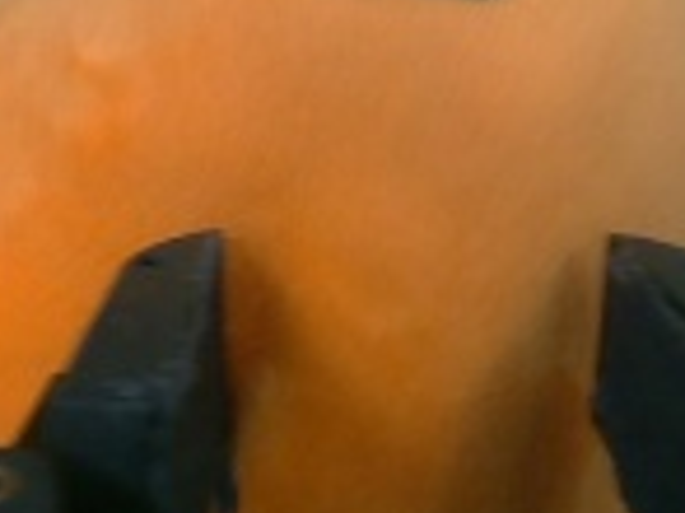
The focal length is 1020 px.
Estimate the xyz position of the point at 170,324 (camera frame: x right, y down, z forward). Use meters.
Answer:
(-0.014, 0.005, 0.080)

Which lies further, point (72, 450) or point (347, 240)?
point (347, 240)

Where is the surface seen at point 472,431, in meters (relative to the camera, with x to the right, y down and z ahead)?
(0.013, 0.017, 0.099)

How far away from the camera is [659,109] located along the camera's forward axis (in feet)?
0.37

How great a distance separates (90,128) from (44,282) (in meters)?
0.02

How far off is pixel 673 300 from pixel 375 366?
0.093 ft

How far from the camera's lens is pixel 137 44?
97mm

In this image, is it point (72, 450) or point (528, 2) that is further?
point (528, 2)

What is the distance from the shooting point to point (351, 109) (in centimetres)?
9.6

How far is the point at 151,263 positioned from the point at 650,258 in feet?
0.15

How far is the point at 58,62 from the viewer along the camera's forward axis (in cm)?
10.0

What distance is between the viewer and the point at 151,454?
69 millimetres

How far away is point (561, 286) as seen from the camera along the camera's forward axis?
101mm

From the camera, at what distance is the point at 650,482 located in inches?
3.43

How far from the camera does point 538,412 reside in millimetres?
101

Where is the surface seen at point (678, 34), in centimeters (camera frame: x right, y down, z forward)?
(3.9, -2.6, 11.7)

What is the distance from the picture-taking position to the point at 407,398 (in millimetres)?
99

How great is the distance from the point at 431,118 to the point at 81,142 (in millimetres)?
34

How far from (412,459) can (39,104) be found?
2.00 inches

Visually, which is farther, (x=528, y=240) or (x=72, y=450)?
(x=528, y=240)
